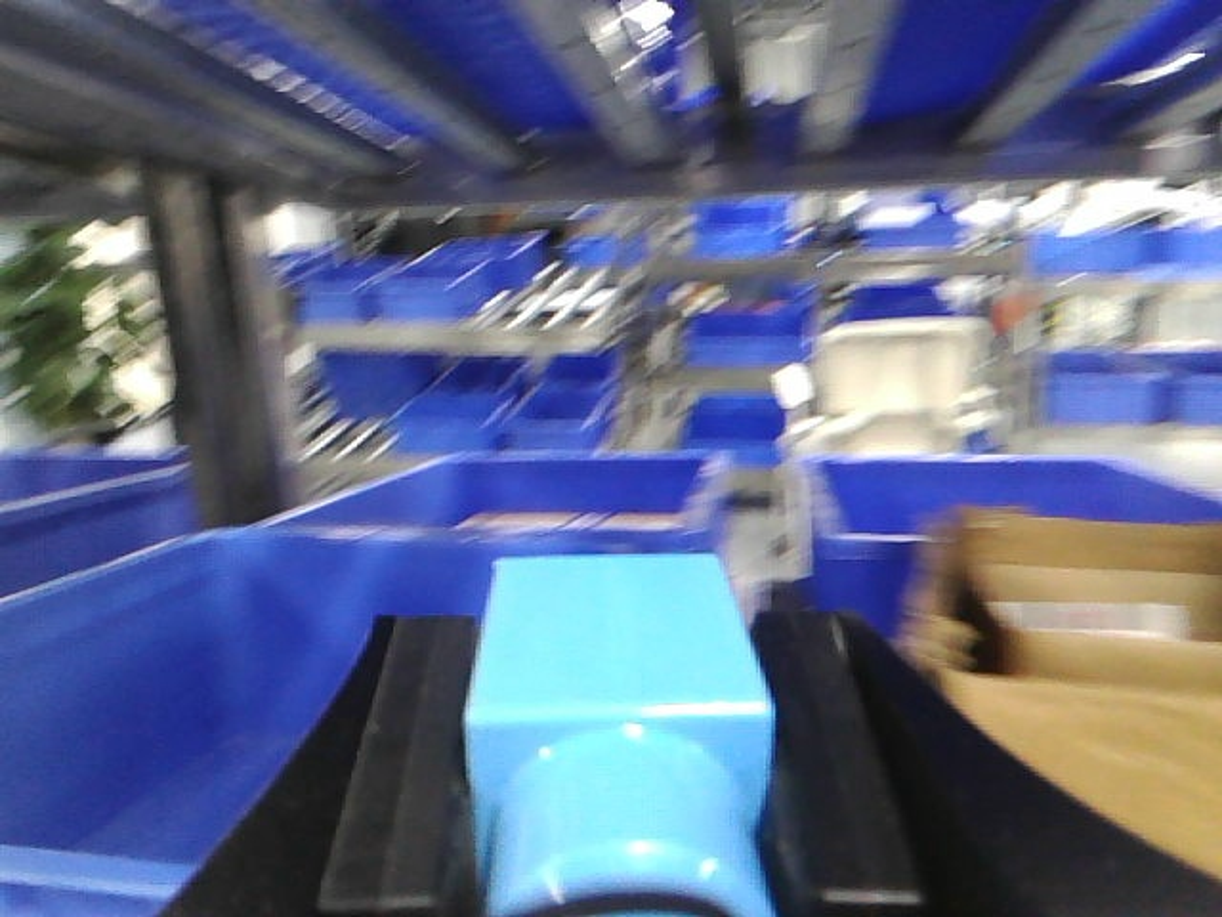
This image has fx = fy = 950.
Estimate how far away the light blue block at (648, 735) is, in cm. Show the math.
True size: about 2.8 cm
Opposite edges: (466, 735), (770, 735)
Size in pixels = 770 - 466 = 304 px
Depth = focal length * true size / size in pixels = 950 * 2.8 / 304 = 8.8 cm
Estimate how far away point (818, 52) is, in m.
0.662
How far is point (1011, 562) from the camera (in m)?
0.571
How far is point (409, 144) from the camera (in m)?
0.979
